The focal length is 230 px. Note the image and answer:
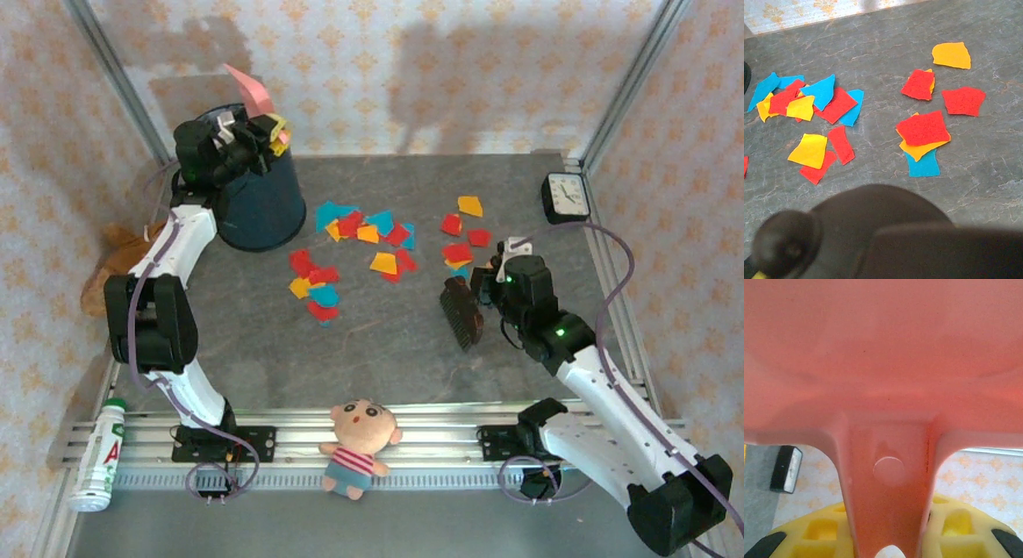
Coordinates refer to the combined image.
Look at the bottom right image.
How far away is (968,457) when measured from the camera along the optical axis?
793mm

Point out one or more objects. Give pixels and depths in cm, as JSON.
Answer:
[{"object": "pink dustpan", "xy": [888, 366], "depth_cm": 7.8}]

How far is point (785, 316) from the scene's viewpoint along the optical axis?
7.4 cm

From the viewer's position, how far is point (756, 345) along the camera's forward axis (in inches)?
3.03

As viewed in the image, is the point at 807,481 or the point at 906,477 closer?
the point at 906,477

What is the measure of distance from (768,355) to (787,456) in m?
0.70

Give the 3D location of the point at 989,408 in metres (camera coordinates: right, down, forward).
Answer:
(0.032, -0.003, 0.069)

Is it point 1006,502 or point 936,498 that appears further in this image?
point 1006,502

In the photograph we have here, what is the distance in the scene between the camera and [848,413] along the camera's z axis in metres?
0.06

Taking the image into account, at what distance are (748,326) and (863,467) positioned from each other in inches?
2.34

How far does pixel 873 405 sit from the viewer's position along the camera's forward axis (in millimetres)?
69

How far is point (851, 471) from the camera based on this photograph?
6.5 centimetres

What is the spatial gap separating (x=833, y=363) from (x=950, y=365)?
0.131ft

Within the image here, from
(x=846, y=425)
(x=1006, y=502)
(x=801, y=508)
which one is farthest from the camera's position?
(x=801, y=508)

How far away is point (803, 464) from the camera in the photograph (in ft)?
2.83

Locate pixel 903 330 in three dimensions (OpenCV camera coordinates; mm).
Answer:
(6, -29, 75)

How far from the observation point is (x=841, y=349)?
0.254 ft

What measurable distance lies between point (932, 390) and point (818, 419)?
0.04 meters
